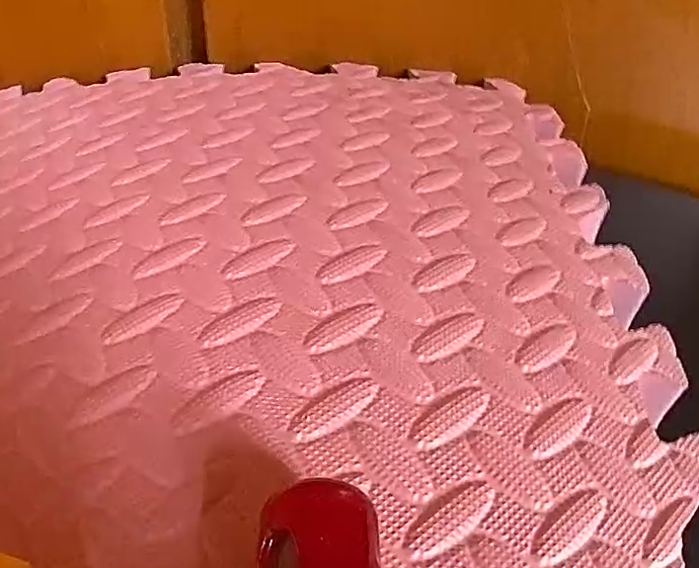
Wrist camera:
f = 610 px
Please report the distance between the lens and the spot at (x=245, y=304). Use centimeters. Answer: 18.9
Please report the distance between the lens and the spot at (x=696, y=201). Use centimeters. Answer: 32.0
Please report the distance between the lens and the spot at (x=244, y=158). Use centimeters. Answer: 26.1
